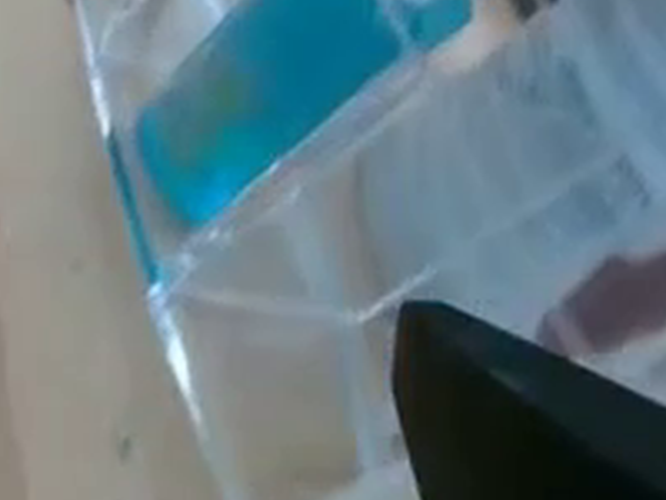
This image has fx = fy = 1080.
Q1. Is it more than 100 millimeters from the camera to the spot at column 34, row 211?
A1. yes

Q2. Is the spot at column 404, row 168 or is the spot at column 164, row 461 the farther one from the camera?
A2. the spot at column 404, row 168

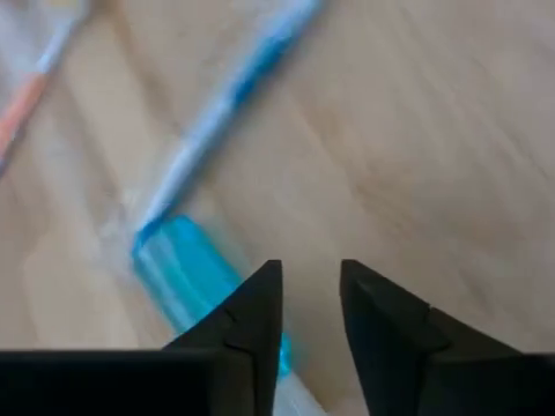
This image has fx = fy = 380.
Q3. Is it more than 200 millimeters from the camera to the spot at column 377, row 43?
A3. no

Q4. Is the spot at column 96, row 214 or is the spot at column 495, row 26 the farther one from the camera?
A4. the spot at column 96, row 214

